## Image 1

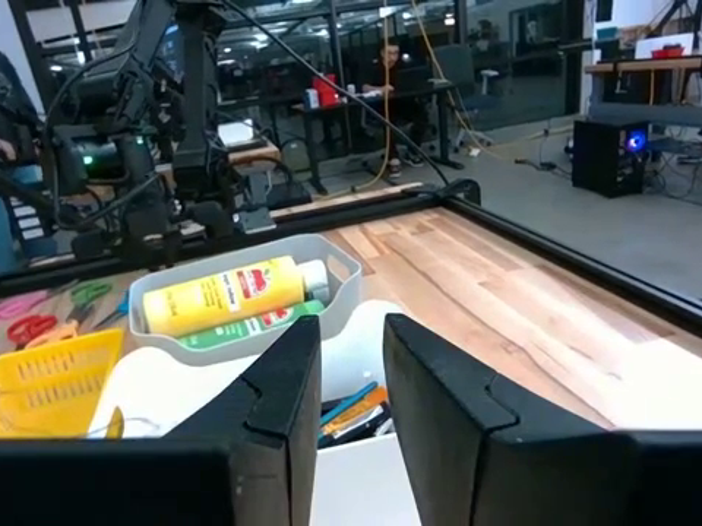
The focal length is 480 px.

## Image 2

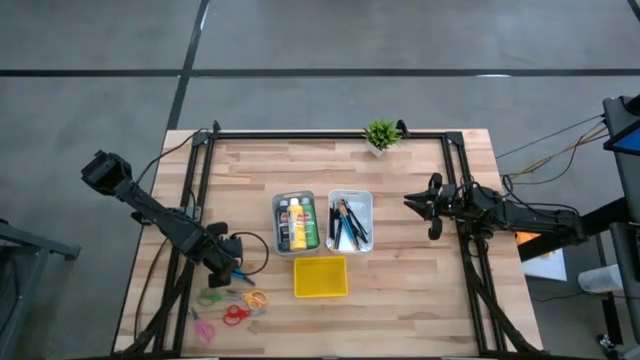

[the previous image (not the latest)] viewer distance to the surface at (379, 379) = 34.3 cm.
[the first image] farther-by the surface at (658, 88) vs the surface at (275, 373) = 294.1 cm.
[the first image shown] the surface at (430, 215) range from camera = 76.3 cm.
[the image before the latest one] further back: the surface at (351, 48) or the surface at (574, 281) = The surface at (351, 48).
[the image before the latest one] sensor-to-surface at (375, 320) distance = 33.8 cm.
